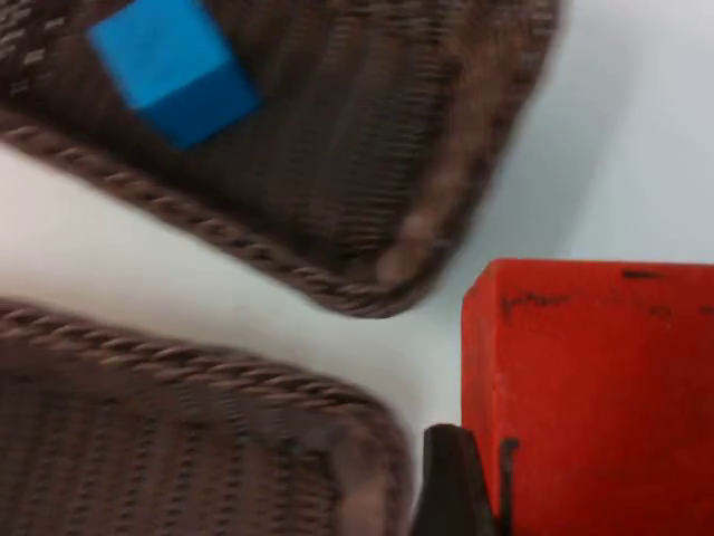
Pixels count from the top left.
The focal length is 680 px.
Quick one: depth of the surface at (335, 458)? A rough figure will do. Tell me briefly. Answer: That's 31 cm.
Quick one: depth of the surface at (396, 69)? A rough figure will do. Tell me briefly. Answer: That's 36 cm.
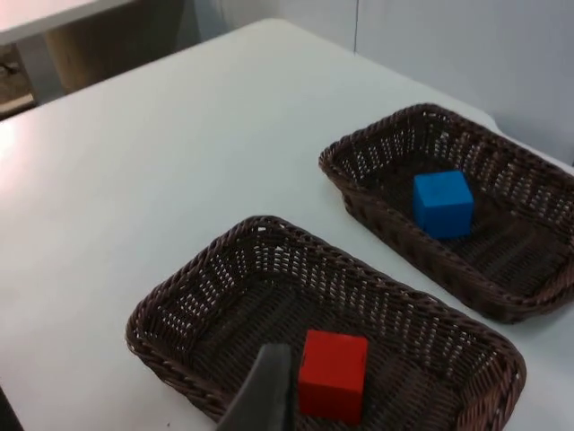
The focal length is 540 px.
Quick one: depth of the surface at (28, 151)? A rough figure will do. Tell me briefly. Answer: That's 76 cm.
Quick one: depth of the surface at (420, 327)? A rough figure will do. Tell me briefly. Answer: That's 47 cm.
